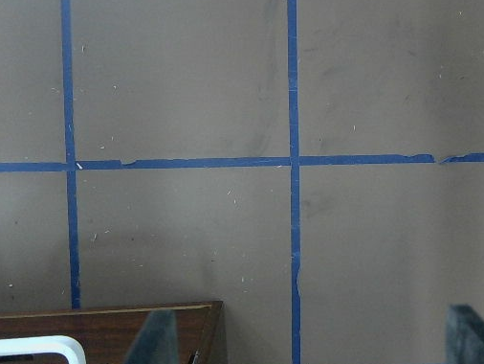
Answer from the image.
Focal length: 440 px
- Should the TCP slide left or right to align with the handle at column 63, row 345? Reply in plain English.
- For alignment with the handle at column 63, row 345, the direction of travel is left.
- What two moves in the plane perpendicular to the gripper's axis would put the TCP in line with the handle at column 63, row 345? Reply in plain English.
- Aligning the claw with the handle at column 63, row 345 in the tool frame takes 18.0 centimetres left and 10.9 centimetres down.
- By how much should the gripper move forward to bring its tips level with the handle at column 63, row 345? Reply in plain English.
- The gripper's remaining advance to be level with the handle at column 63, row 345 is 17.6 centimetres.
